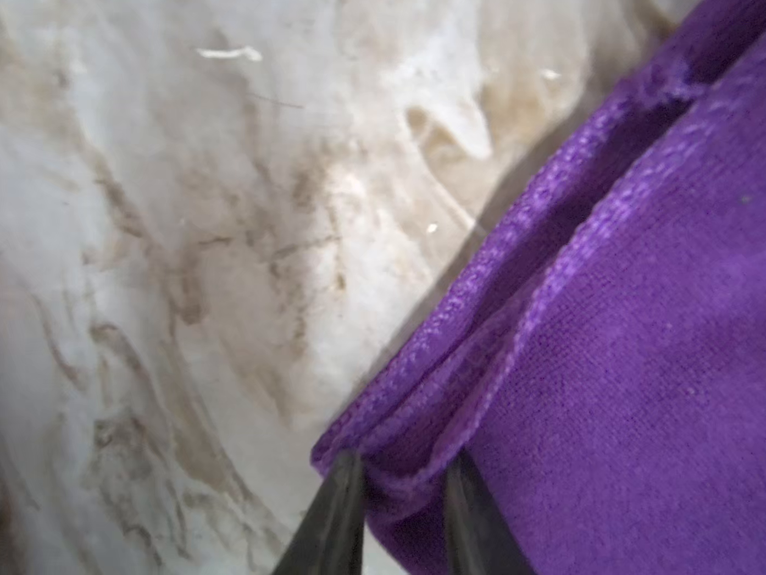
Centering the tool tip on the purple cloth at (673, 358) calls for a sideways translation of 5.5 cm right.
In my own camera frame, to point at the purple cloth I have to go up.
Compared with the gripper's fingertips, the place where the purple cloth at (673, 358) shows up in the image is higher.
